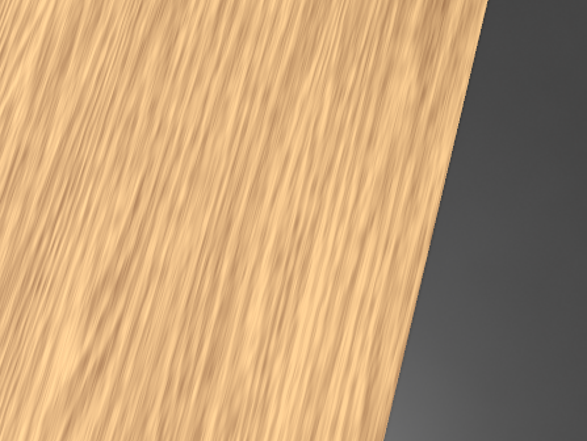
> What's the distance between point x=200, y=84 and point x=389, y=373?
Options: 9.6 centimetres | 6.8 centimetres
9.6 centimetres
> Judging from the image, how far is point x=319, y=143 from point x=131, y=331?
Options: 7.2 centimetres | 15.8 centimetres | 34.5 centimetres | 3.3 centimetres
7.2 centimetres
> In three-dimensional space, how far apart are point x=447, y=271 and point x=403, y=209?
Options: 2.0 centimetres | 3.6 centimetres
2.0 centimetres
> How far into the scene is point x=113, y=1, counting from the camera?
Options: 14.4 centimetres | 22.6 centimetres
22.6 centimetres
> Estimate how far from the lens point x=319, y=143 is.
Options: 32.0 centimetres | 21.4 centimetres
21.4 centimetres
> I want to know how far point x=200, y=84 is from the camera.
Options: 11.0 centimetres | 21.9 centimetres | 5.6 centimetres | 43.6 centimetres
21.9 centimetres
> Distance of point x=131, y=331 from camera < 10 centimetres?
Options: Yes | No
No
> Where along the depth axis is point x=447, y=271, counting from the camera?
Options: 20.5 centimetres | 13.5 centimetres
20.5 centimetres
